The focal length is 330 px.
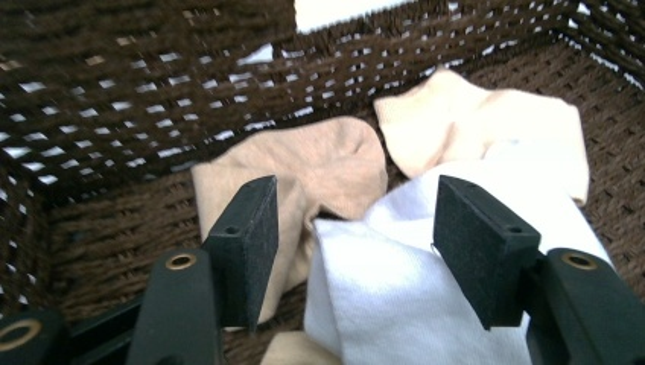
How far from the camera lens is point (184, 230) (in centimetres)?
17.2

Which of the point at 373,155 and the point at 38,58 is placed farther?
the point at 373,155

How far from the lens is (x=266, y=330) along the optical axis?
0.481ft

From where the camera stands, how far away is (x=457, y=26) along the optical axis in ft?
0.668

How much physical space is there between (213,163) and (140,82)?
4.9 cm

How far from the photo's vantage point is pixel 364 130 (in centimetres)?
19.5

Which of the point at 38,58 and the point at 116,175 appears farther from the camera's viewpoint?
the point at 116,175

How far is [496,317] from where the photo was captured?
2.83 inches

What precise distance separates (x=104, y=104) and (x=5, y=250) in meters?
0.072

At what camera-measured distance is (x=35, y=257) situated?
0.150m

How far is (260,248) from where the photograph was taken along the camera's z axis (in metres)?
0.082

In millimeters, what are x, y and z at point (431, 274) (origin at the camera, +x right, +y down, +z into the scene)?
(35, 30, 107)

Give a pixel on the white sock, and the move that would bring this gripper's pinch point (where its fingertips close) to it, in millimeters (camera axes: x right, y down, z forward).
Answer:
[411, 297], offset (18, 29, -9)

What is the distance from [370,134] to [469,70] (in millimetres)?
105

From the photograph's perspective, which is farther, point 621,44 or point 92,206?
point 621,44

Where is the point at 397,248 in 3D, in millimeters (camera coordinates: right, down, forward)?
(26, 23, 115)

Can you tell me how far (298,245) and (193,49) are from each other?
101mm

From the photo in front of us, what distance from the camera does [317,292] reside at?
0.389 ft
